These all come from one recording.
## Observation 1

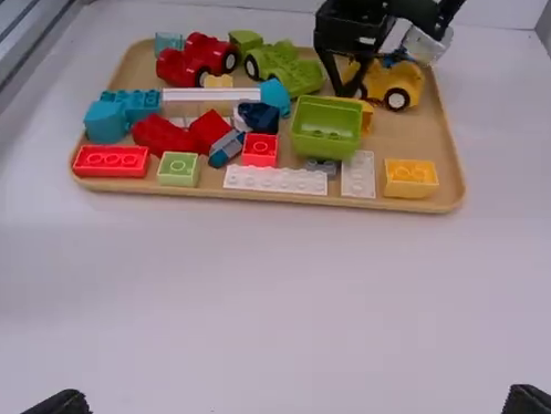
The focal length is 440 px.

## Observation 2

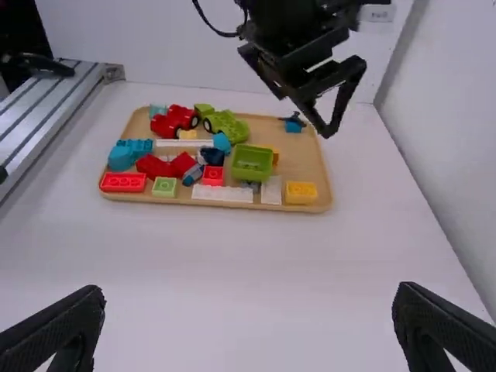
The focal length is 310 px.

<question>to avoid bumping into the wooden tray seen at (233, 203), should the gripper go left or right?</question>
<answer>Right.</answer>
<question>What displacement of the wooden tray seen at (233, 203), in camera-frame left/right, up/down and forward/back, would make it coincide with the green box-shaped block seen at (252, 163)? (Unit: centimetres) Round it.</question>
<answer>3 centimeters right, 7 centimeters up and 5 centimeters forward.</answer>
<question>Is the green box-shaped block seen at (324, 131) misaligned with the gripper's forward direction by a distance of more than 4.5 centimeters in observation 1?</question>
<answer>No.</answer>
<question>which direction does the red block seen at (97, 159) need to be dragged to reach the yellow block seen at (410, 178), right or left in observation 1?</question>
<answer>Right.</answer>
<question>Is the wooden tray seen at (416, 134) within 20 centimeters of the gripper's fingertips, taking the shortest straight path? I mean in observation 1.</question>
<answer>No.</answer>
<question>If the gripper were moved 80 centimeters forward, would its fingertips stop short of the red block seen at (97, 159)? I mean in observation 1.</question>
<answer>No.</answer>
